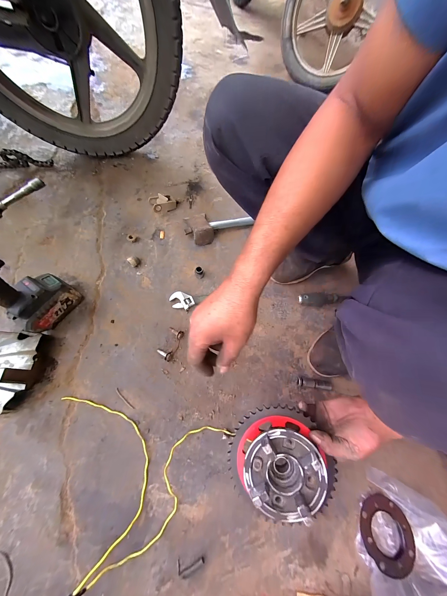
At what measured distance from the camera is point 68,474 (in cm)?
38.3

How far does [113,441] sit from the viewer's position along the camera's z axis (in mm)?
402

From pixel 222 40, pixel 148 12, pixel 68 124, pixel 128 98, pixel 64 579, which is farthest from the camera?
pixel 222 40

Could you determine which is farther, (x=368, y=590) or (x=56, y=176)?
(x=56, y=176)

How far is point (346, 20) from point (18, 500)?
2.121m

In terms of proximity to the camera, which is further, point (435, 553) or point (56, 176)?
point (56, 176)

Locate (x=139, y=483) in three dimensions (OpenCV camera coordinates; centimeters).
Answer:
(-16.1, 35.5, 38.2)

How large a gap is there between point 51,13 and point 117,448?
3.121 feet

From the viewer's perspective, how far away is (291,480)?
0.301 metres

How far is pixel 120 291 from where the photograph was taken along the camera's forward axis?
0.531 metres

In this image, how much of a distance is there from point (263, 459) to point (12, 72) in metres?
1.998

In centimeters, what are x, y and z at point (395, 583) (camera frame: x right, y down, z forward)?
(28.7, 47.6, 33.3)

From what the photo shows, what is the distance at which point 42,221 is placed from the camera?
0.620 metres

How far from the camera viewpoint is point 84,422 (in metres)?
0.415

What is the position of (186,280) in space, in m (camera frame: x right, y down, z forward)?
(-0.102, -0.049, 0.557)

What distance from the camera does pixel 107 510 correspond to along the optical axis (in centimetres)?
36.8

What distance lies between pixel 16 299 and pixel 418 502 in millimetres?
877

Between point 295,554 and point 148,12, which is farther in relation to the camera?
point 148,12

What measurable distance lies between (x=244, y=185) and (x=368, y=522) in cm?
66.1

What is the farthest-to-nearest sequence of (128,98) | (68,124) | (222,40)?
(222,40)
(128,98)
(68,124)

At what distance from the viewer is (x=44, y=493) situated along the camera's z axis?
0.370 m

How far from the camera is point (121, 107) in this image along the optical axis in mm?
895

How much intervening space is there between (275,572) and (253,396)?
27.5 centimetres
